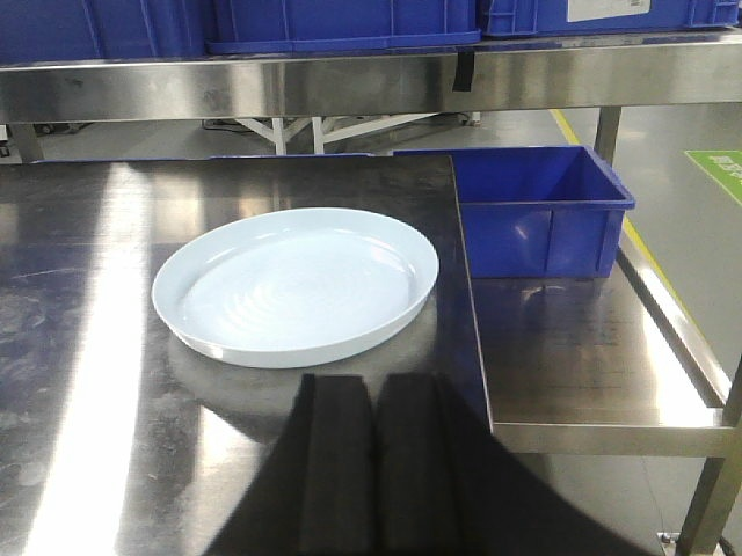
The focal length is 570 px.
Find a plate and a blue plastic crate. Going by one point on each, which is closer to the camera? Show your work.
Plate: at (299, 286), depth: about 38.9 cm
Blue plastic crate: at (251, 26), depth: about 73.4 cm
Comparison: 38.9 < 73.4
Closer: plate
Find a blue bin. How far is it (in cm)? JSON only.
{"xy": [542, 207], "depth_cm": 110.0}
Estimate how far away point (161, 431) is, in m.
0.282
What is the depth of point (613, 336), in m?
1.009
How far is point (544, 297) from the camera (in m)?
1.138
